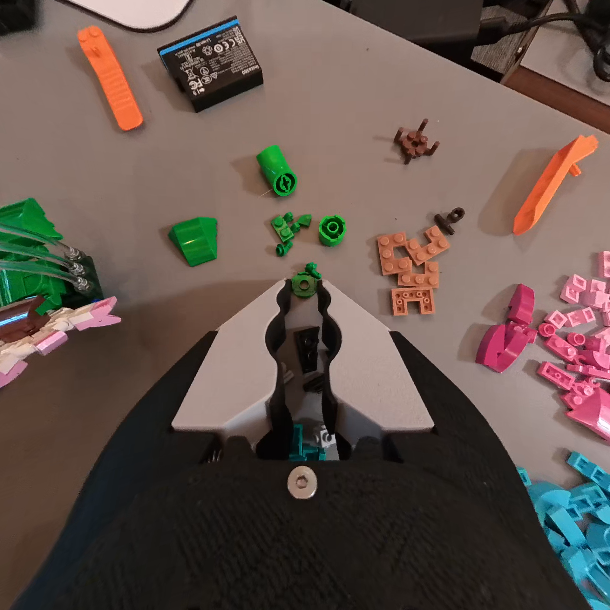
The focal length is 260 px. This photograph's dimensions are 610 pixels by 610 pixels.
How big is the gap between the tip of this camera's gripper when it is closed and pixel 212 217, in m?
0.072

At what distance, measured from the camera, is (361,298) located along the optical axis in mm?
155

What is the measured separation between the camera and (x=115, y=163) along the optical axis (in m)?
0.166

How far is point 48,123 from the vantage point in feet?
0.555

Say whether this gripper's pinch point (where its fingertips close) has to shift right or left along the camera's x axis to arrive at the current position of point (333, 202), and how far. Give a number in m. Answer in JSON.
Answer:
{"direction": "right", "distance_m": 0.018}

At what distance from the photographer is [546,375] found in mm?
143

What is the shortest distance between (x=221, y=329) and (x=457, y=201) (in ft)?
0.536

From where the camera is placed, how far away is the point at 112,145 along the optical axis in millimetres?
168

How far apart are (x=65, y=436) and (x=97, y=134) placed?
0.616 ft

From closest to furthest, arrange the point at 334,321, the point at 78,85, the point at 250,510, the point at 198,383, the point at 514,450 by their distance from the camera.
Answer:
1. the point at 250,510
2. the point at 198,383
3. the point at 334,321
4. the point at 514,450
5. the point at 78,85

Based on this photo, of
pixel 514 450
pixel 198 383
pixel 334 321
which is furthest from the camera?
pixel 514 450

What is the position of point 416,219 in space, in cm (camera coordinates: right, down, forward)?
(7.1, -5.4, 16.2)

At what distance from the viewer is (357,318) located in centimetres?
10.2

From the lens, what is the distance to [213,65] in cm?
16.3

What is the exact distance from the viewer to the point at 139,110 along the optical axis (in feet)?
0.561

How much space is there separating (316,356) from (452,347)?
8.1cm

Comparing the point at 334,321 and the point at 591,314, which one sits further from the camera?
the point at 591,314

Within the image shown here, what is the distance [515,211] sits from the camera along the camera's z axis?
0.533ft

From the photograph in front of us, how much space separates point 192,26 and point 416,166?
18.6 cm

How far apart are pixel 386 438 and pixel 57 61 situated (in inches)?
11.72

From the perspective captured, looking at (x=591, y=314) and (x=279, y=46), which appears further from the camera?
(x=279, y=46)

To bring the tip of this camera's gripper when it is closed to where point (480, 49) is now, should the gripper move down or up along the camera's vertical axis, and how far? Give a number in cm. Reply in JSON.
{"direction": "up", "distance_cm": 17.9}

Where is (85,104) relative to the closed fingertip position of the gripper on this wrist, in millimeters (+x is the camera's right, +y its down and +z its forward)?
(-147, -121, 18)

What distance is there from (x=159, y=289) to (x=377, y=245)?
0.136 metres

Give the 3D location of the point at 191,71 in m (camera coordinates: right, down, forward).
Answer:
(-0.072, -0.148, 0.162)

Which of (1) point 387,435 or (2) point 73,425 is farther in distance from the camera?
(2) point 73,425

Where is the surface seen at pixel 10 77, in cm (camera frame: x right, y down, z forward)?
(-20.0, -15.4, 17.4)
